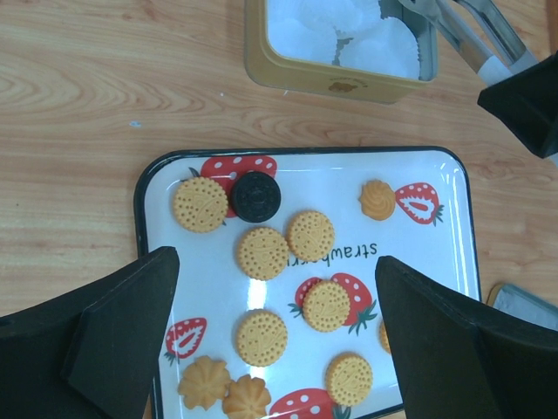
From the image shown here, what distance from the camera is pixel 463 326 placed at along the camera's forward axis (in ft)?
0.262

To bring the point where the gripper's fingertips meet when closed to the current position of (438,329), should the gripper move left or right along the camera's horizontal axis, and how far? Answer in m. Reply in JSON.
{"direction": "right", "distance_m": 0.040}

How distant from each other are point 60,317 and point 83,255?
24.8 centimetres

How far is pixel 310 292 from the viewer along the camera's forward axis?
0.353m

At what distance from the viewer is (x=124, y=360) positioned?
0.327 ft

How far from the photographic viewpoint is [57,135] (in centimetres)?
29.9

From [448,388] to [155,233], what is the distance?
268mm

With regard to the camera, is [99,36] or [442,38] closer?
[99,36]

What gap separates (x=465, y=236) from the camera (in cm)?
42.4

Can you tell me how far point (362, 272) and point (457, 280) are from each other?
0.124 metres

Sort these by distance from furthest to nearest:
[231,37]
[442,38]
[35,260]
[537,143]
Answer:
[442,38]
[231,37]
[35,260]
[537,143]

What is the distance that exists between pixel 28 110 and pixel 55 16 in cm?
8.3

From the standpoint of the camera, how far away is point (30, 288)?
0.284 m

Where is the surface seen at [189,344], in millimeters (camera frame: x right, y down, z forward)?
(-76, 115, 319)

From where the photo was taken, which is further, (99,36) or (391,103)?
(391,103)

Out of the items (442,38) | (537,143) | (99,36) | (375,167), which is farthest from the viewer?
(442,38)

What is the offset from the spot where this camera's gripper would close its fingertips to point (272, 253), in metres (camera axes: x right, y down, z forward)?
(-0.004, 0.020, 0.192)

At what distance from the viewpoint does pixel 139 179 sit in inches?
12.03

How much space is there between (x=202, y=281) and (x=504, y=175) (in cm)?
39.2

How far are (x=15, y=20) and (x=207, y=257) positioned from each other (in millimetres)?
244

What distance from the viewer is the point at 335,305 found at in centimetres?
35.8

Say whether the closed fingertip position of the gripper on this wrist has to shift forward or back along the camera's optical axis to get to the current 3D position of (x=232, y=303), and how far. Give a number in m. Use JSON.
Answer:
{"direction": "forward", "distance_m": 0.185}

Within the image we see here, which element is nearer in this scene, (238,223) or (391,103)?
(238,223)

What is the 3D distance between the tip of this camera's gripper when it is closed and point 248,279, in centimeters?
19.8

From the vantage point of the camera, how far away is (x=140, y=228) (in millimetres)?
301

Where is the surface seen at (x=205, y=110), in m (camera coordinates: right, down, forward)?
(-0.067, -0.090, 0.344)

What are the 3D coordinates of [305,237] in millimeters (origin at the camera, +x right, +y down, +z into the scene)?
(25, 27, 353)
